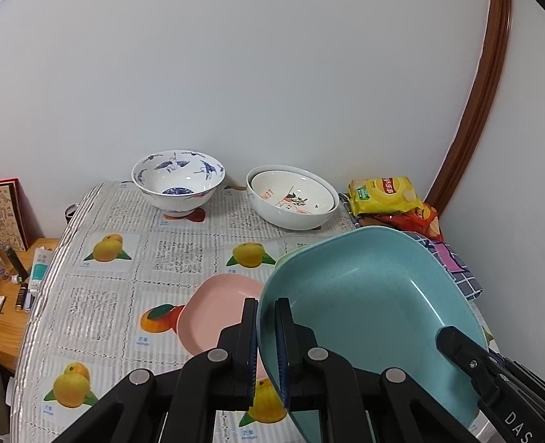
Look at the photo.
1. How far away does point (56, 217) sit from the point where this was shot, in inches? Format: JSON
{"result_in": 20.6}
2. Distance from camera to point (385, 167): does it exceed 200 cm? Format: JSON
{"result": false}
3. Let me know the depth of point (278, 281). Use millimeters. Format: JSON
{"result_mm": 126}
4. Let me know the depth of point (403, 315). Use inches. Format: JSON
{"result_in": 5.8}
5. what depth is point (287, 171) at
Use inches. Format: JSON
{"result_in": 23.0}
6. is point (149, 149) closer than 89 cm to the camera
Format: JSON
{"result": true}
